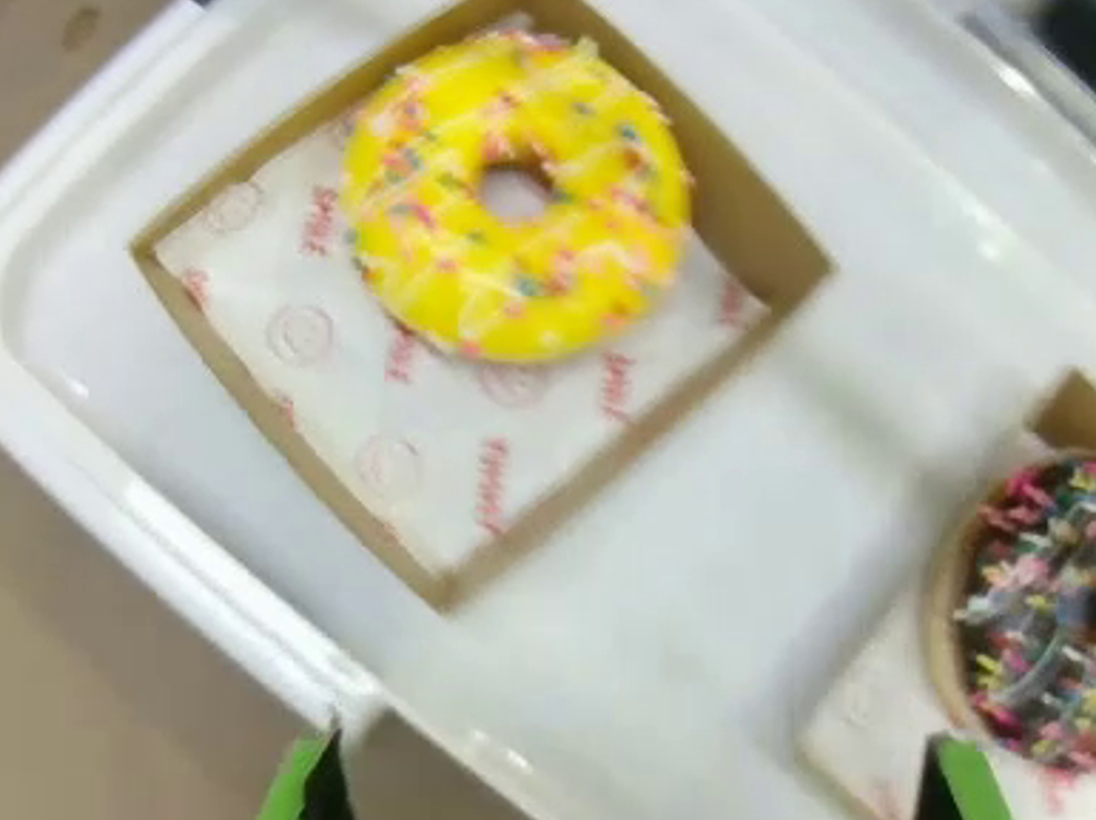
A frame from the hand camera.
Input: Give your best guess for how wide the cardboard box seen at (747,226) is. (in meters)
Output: roughly 0.145 meters
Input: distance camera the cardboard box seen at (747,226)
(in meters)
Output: roughly 0.282 meters
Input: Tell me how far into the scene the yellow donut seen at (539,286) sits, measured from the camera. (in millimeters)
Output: roughly 254 millimeters
